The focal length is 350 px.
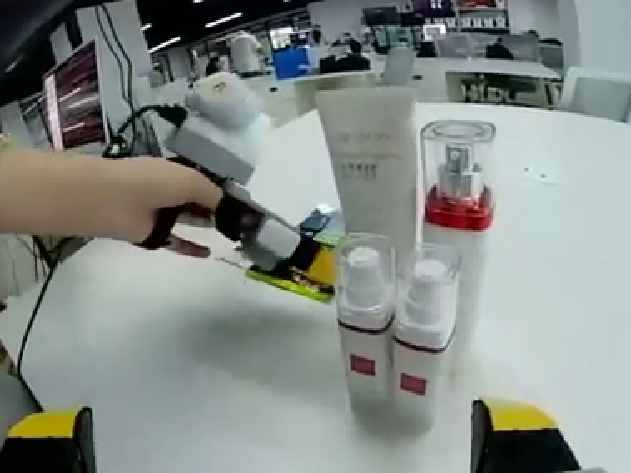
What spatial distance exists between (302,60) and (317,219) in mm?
2708

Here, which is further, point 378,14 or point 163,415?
point 378,14

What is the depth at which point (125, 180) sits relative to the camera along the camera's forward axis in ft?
0.71

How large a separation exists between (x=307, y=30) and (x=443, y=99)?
427.0 centimetres

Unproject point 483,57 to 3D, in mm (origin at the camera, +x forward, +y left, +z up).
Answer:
(2922, -1720, 1797)

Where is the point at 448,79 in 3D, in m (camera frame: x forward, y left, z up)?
(2.193, -0.958, 1.111)

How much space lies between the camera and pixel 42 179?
0.18 m

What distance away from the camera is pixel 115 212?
219 mm

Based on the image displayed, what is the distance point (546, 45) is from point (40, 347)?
177.27 inches

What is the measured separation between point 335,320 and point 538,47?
13.895 ft

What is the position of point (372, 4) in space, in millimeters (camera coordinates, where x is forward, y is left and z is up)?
(5153, -1082, 4064)

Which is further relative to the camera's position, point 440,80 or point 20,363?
point 440,80

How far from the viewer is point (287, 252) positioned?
0.27 meters

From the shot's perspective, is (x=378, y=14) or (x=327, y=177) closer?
(x=327, y=177)

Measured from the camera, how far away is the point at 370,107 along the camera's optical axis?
0.18m

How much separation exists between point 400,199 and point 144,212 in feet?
0.58

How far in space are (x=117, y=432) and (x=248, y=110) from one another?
27.6 cm

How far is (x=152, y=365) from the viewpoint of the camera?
0.28 metres

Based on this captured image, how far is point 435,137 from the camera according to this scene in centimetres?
16.9

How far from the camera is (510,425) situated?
0.08 metres

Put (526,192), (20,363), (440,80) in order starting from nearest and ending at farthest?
(20,363)
(526,192)
(440,80)

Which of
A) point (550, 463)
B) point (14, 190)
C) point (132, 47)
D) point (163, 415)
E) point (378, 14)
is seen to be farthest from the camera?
point (378, 14)

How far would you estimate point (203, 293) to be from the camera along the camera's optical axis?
36.8 cm
